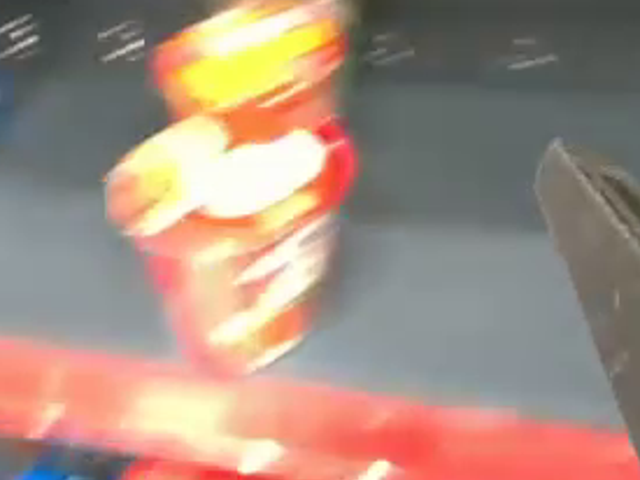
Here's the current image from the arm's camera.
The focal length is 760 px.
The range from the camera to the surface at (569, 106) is 58.6 centimeters.
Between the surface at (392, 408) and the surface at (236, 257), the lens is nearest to the surface at (236, 257).
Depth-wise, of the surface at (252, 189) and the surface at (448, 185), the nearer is the surface at (252, 189).
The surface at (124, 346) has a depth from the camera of 40.5 centimeters.
